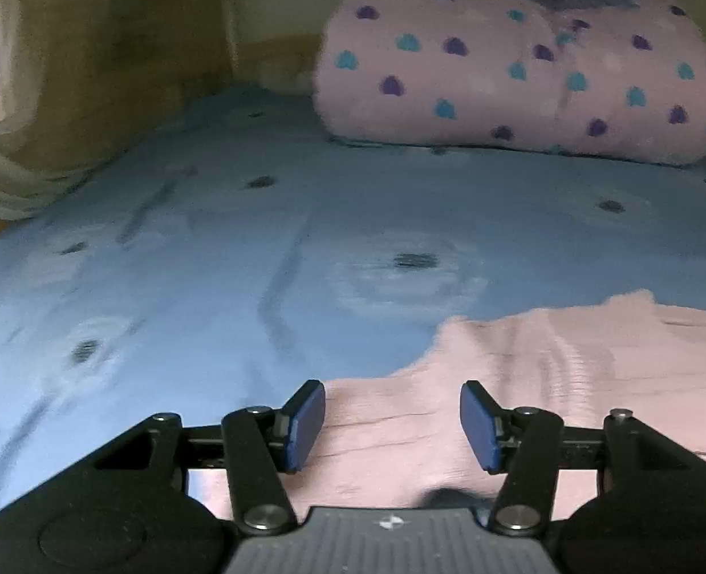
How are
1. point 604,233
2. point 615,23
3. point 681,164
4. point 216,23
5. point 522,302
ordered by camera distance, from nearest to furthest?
1. point 522,302
2. point 604,233
3. point 615,23
4. point 681,164
5. point 216,23

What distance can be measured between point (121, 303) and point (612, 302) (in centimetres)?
55.3

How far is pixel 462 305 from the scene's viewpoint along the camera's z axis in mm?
410

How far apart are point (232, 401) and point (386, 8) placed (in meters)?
0.77

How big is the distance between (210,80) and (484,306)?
1.32 m

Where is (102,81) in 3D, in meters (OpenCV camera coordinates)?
(-0.630, -0.499, 0.830)

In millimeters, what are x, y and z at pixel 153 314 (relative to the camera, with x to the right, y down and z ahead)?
(-232, 31, 455)

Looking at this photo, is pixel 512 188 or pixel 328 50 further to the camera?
pixel 328 50

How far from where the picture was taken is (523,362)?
1.078ft

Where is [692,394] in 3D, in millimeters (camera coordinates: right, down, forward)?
(280, 91, 264)

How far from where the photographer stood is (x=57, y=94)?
69.9cm

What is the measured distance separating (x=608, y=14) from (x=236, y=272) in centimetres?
88.7

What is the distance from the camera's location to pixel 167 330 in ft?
1.40

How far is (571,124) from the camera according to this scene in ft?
2.31

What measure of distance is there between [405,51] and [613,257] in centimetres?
54.1

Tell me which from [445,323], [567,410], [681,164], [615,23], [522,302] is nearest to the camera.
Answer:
[567,410]

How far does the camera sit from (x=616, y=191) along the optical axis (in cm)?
63.6

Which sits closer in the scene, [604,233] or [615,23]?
[604,233]

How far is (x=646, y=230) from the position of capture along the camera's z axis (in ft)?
1.70

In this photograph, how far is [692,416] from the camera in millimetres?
248

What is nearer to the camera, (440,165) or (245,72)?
(440,165)

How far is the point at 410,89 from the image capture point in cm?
75.1

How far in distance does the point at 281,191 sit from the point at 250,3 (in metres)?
1.04
